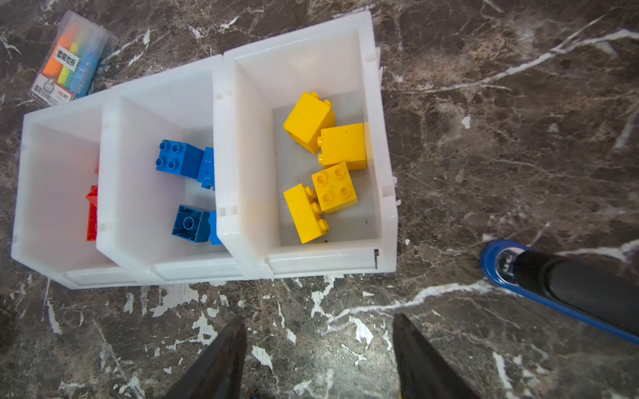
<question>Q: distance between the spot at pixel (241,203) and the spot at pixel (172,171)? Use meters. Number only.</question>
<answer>0.116</answer>
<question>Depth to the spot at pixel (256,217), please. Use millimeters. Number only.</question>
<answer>190</answer>
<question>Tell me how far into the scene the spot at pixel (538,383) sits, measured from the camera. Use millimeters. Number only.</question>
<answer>178</answer>
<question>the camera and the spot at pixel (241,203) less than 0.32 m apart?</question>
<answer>yes</answer>
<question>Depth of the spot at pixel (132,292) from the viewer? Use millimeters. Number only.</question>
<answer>277</answer>
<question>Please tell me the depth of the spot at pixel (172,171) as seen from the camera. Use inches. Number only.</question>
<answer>9.1</answer>
